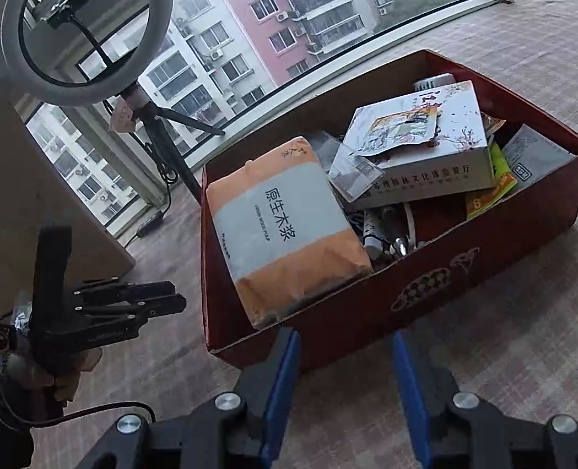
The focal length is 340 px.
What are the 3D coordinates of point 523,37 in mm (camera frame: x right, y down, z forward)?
(398, -366, 421)

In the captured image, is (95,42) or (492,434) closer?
(492,434)

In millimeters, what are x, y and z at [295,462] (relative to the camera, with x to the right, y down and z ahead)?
(-2, 177, 222)

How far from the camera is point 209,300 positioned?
0.813 feet

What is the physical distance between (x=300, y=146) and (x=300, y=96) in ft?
1.368

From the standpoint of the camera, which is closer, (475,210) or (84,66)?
(475,210)

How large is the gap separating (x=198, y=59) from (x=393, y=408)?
1.976 feet

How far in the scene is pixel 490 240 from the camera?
0.637ft

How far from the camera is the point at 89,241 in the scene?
493 mm

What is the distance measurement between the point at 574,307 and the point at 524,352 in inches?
2.16

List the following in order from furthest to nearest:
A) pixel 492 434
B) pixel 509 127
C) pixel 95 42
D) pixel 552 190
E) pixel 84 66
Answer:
pixel 84 66
pixel 95 42
pixel 509 127
pixel 552 190
pixel 492 434

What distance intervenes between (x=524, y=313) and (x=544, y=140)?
0.440ft

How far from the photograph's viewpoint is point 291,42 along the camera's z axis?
22.50 inches

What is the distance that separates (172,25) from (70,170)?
0.330m

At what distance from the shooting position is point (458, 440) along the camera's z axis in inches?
2.36

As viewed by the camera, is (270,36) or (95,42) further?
(270,36)

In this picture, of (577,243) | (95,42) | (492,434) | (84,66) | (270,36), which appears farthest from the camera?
(270,36)

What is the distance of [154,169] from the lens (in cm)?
60.0

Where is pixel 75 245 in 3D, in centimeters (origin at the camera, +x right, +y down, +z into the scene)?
(-36.2, 1.4, 48.9)

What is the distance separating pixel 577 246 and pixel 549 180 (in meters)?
0.091

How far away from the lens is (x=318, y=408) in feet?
0.796

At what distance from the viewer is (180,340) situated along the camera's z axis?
14.47 inches

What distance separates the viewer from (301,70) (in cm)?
61.1
